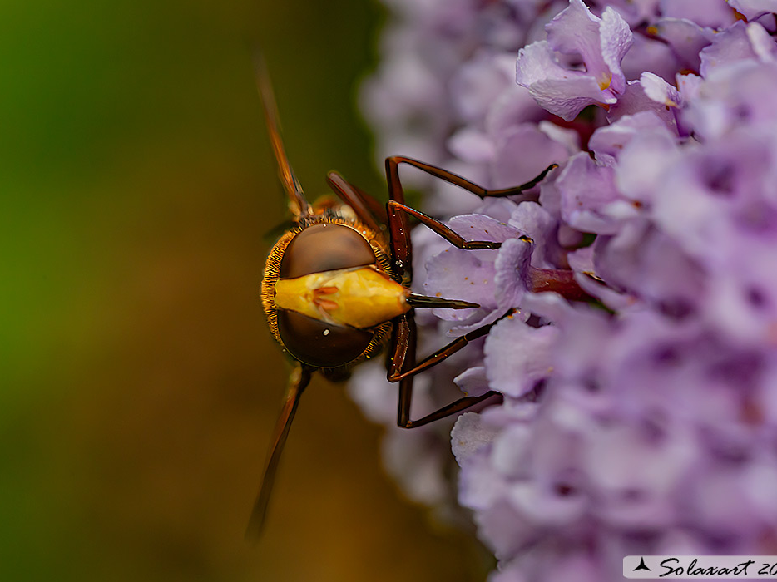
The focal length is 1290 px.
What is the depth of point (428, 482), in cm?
8.2
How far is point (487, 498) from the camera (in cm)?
5.7
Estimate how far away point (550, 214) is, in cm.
6.3
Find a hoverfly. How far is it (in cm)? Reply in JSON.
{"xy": [351, 286], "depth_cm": 6.7}
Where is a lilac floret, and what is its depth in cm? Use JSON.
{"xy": [591, 53], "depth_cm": 6.2}
